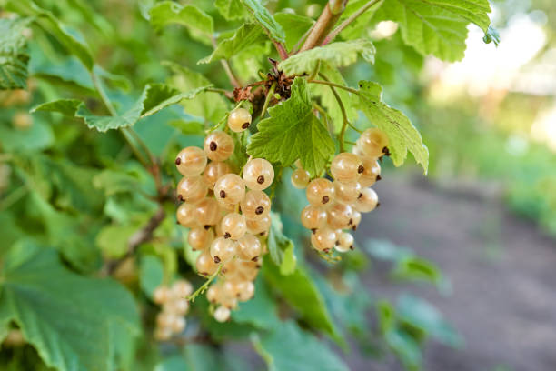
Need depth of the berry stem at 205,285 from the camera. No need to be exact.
15 cm.

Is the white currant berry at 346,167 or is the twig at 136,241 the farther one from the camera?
The twig.

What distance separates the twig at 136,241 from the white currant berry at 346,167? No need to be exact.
12 cm.

